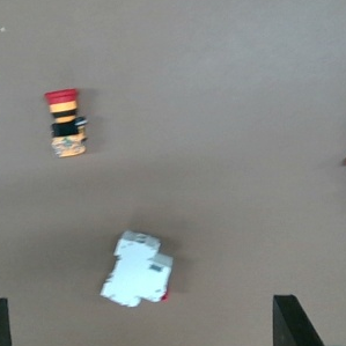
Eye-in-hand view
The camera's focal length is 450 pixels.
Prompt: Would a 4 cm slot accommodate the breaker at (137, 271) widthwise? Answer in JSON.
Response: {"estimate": false}

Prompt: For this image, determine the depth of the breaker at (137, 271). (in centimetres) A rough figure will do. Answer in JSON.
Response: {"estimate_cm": 52}

